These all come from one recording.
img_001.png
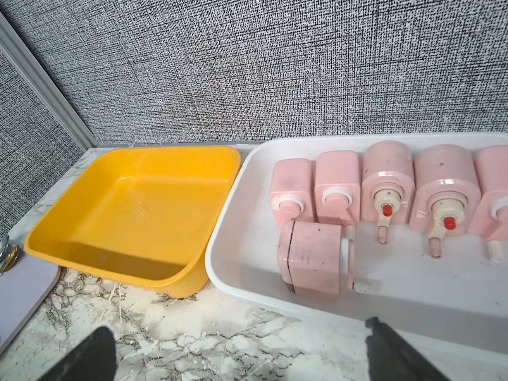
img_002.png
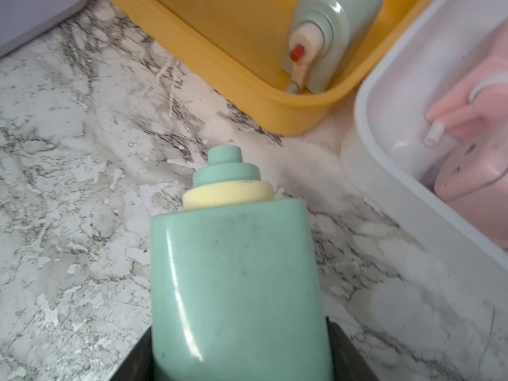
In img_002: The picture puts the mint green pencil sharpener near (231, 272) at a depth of seven centimetres.
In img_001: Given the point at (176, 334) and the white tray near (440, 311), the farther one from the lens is the point at (176, 334).
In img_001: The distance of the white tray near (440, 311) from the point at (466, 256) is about seven centimetres.
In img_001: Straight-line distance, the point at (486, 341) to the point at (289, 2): forty-six centimetres.
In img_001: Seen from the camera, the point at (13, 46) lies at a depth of sixty-one centimetres.
